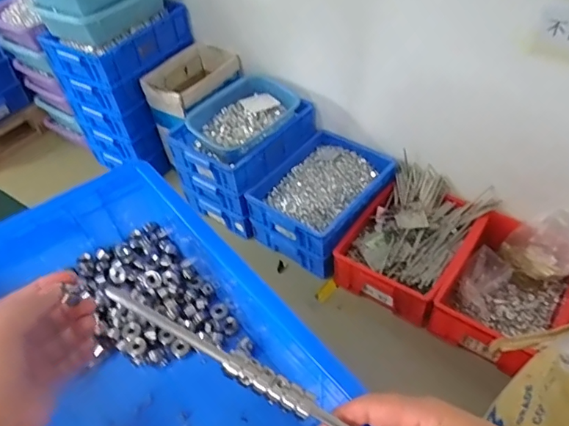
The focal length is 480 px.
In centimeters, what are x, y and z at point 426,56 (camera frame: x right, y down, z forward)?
(38.7, -42.4, 133.0)

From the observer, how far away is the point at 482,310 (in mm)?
1344

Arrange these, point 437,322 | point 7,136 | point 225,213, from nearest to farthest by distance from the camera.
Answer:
point 437,322, point 225,213, point 7,136

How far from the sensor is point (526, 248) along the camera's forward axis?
1396 mm

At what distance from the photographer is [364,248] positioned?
1429mm

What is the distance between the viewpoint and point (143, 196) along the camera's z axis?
61.1 centimetres

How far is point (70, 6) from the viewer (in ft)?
4.96

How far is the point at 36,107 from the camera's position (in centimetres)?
215.4

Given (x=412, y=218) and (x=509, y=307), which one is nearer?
(x=509, y=307)

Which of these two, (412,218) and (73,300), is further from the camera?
(412,218)

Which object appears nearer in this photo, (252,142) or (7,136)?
(252,142)

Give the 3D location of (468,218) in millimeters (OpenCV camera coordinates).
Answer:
(577, 17, 1490)

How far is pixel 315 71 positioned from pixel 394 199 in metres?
0.52

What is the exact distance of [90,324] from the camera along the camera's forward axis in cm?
37.3

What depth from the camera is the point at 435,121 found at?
4.893 ft

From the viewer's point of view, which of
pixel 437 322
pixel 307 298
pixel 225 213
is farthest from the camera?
pixel 225 213

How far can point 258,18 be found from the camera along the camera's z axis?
1716mm

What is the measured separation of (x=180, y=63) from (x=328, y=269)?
96.2cm

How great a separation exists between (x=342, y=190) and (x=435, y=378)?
636 millimetres

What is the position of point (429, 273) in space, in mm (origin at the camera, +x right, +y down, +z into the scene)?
(411, 172, 1334)

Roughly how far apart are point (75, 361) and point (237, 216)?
1219mm

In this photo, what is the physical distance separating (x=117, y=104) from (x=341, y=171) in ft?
2.62

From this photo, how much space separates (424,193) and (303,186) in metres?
0.40
